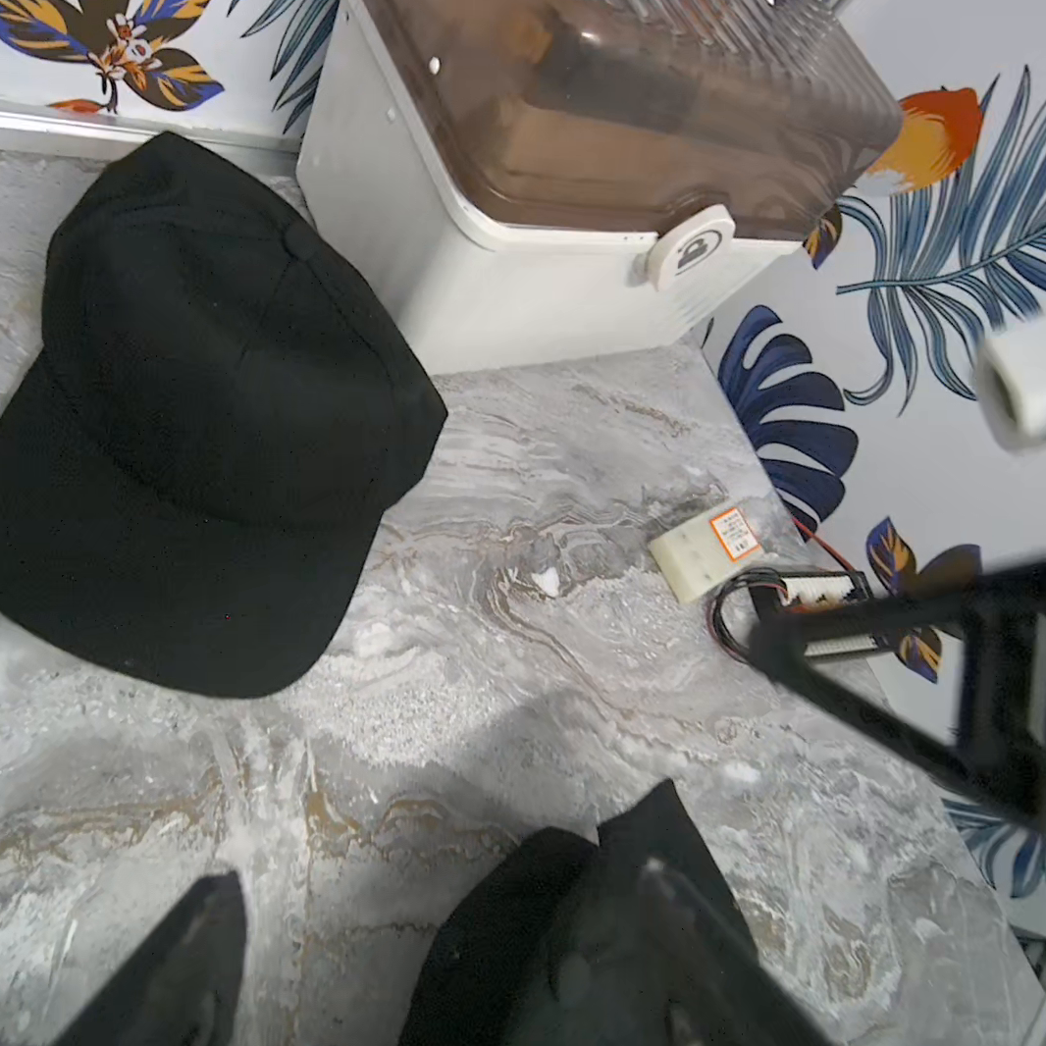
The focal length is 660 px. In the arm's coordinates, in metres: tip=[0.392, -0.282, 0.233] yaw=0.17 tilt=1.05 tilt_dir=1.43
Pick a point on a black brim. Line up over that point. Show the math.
Black brim: pixel (206, 604)
Where the gripper would land: (187, 928)
Offset right in the picture ≈ -0.017 m, after correcting for the viewing angle (in raw pixels, the point is right of the landing spot)
Offset up in the picture ≈ 0.120 m
Picture right, in the arm's axes = (cos(yaw), sin(yaw)) = (cos(0.17), sin(0.17)) = (0.986, 0.169)
Picture up, in the arm's axes = (-sin(yaw), cos(yaw)) = (-0.169, 0.986)
Move = offset right × picture right + offset up × picture up = -0.017 × (0.986, 0.169) + 0.120 × (-0.169, 0.986) = (-0.037, 0.115) m
Target = tip + move = (0.392, -0.282) + (-0.037, 0.115) = (0.355, -0.167) m
Length of the move = √((-0.037)² + 0.115²) = 0.121 m
Lined up to begin with (within 0.02 m)? 0.121 ≥ 0.02, so no
